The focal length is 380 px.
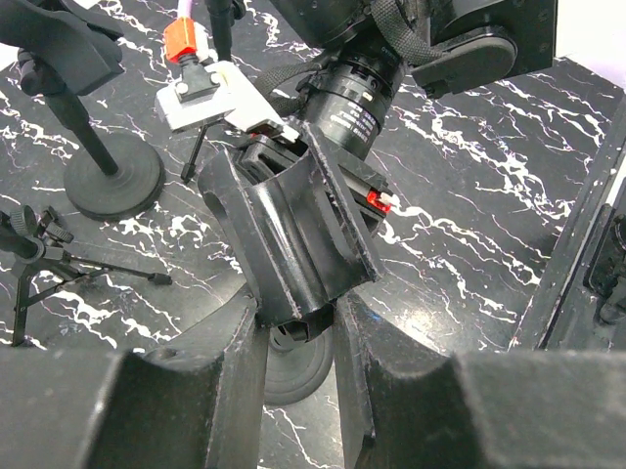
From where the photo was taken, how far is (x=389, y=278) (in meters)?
0.441

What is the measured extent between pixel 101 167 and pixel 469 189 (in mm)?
442

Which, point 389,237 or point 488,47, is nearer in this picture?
point 488,47

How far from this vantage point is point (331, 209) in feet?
0.375

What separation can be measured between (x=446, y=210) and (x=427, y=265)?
0.079 metres

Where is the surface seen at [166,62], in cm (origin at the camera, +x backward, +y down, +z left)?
(-51.5, -23.8, 18.9)

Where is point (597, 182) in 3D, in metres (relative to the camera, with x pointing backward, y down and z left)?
(-0.522, -0.077, -0.402)

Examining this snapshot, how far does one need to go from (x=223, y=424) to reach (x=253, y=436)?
1.51 inches

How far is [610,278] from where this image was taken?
0.465 m

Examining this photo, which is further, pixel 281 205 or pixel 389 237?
pixel 389 237

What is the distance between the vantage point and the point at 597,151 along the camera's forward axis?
54.0 centimetres

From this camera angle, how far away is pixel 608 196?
1.687 ft

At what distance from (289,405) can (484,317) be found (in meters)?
0.241

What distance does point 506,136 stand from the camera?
0.531 metres

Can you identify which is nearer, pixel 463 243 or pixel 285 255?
pixel 285 255

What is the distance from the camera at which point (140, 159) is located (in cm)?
44.2

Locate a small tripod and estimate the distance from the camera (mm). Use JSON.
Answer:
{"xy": [39, 249], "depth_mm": 311}

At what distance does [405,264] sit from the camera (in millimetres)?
449
